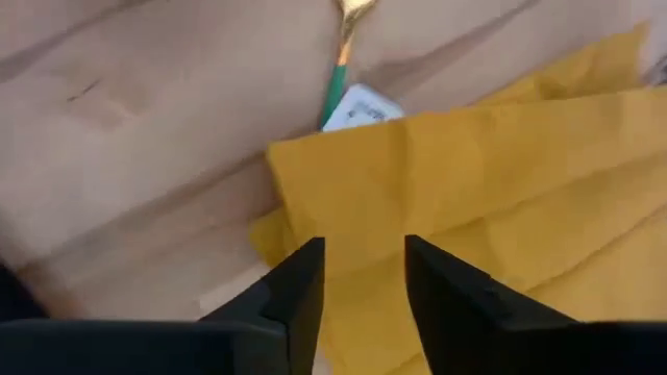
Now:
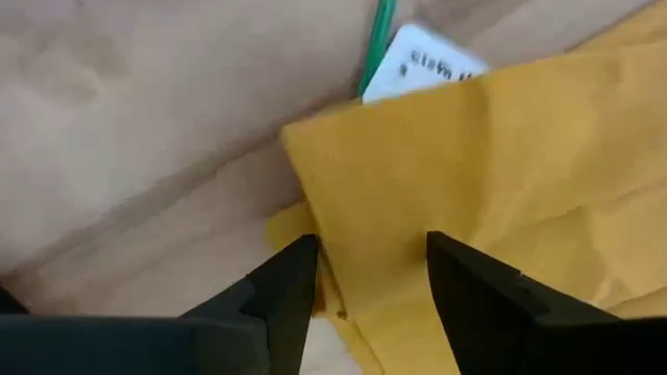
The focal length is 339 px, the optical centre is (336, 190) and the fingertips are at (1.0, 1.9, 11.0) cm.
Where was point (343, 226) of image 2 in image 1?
[311, 228]
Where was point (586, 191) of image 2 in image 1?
[479, 205]
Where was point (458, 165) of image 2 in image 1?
[391, 181]
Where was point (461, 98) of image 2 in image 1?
[391, 134]
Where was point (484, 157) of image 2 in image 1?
[408, 175]
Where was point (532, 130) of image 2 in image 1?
[441, 157]
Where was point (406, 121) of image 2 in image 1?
[354, 148]
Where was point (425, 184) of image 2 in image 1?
[368, 193]
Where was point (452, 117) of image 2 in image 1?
[386, 147]
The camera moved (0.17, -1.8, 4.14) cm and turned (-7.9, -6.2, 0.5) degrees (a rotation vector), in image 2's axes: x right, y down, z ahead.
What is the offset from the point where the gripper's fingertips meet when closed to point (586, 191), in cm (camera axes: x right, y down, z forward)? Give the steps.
Same point in image 1: (479, 205)
Lens distortion: small
With the camera's turn undone = (479, 205) rotated by (7.9, 6.2, -0.5) degrees = (525, 156)
Parallax in x = 525 − 586 = -61 px
Pixels from centre = 525 − 336 = 189 px
Depth = (focal length × move right − pixels from centre × move ahead) ÷ parallax = (339 × 0.17 − 189 × 4.14) ÷ (-61) = (57.63 − 782.46) ÷ (-61) = -724.83 ÷ (-61) = 11.9 cm
Right of the camera = (x − centre x) × depth ÷ focal length = (586 − 336) × 11.9 ÷ 339 = 8.8 cm
Down from the camera = (y − centre y) × depth ÷ focal length = (191 − 190) × 11.9 ÷ 339 = 0.0 cm
From the fingertips = (right, down, depth) − fingertips = (8.8, 0.0, 11.9) − (1.0, 1.9, 11.0) = (7.8, -1.9, 0.9) cm
If I closed now, would that point be between the fingertips? no
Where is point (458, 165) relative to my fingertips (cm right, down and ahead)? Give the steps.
Same point in image 1: (391, 181)
Lens distortion: small
With the camera's turn undone = (391, 181) rotated by (7.9, 6.2, -0.5) degrees = (430, 132)
Parallax in y = 132 − 165 = -33 px
Pixels from centre = 132 − 190 = -58 px
Depth = (focal length × move down − pixels from centre × move ahead) ÷ parallax = (339 × (-1.8) − (-58) × 4.14) ÷ (-33) = (-610.2 − (-240.12)) ÷ (-33) = -370.08 ÷ (-33) = 11.2 cm
Right of the camera = (x − centre x) × depth ÷ focal length = (458 − 336) × 11.2 ÷ 339 = 4.0 cm
Down from the camera = (y − centre y) × depth ÷ focal length = (165 − 190) × 11.2 ÷ 339 = -0.8 cm
From the fingertips = (right, down, depth) − fingertips = (4.0, -0.8, 11.2) − (1.0, 1.9, 11.0) = (3.0, -2.7, 0.2) cm
If I closed now, would that point be between the fingertips? no
